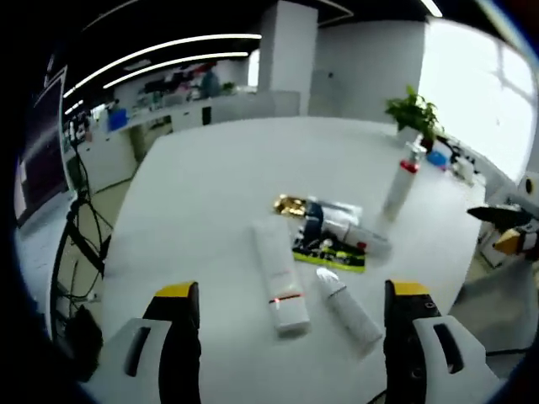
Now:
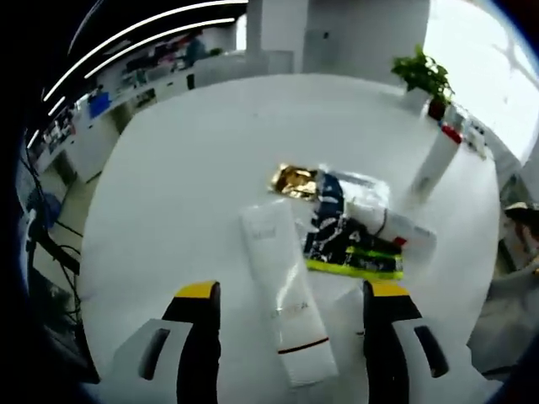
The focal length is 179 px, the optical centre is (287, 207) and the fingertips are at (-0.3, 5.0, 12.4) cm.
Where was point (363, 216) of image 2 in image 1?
[333, 229]
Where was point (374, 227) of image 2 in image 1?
[341, 236]
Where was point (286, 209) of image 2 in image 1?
[282, 223]
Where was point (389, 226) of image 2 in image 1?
[351, 235]
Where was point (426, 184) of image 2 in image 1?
[392, 207]
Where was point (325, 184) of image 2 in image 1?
[311, 209]
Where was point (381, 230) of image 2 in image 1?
[346, 237]
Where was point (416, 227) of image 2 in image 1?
[375, 236]
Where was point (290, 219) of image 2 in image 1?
[284, 228]
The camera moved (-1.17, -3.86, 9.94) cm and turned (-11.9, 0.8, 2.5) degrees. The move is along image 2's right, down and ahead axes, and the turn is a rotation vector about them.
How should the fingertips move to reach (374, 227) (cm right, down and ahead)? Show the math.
In image 1: (341, 236)
Lens distortion: too large to triangulate
Depth ≈ 17.7 cm
Right of the camera ≈ 9.4 cm
Down from the camera ≈ 2.2 cm
From the fingertips = (right, down, depth) − fingertips = (9.4, 2.2, 17.7) − (-0.3, 5.0, 12.4) = (9.7, -2.8, 5.3) cm
Would the fingertips close on that exact spot? no
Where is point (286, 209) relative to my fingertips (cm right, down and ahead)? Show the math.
In image 1: (282, 223)
Lens distortion: small
Corrected for the turn = (282, 223) rotated by (11.9, -0.8, -2.5) degrees = (279, 186)
Disparity in y = 186 − 209 = -23 px
Pixels from centre = 186 − 207 = -21 px
Depth = (focal length × move down − pixels from centre × move ahead) / disparity = (179 × (-3.86) − (-21) × 9.94) / (-23) = (-690.94 − (-208.74)) / (-23) = -482.2 / (-23) = 21.0 cm
Right of the camera = (x − centre x) × depth / focal length = (286 − 287) × 21.0 / 179 = -0.1 cm
Down from the camera = (y − centre y) × depth / focal length = (209 − 207) × 21.0 / 179 = 0.2 cm
From the fingertips = (right, down, depth) − fingertips = (-0.1, 0.2, 21.0) − (-0.3, 5.0, 12.4) = (0.2, -4.8, 8.6) cm
Would the fingertips close on that exact spot? no
